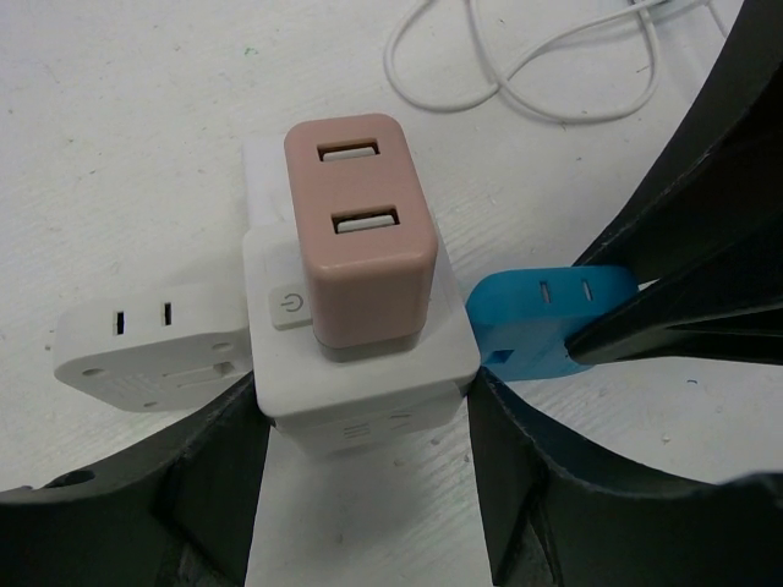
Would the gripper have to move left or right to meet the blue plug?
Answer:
right
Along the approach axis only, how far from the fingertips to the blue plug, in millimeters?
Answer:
6 mm
